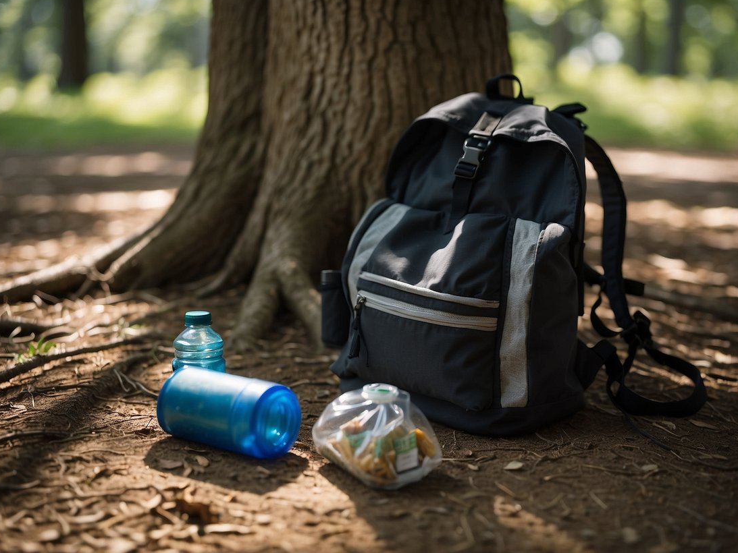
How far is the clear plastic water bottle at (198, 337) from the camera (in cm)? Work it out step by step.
Endpoints: (199, 310), (199, 367)
Real size ~ 22.2 cm
Size in the image = 367 - 310 = 57 px
Focal length ~ 680 px
Distance = focal length * real size / size in the image = 680 * 22.2 / 57 = 264.8 cm
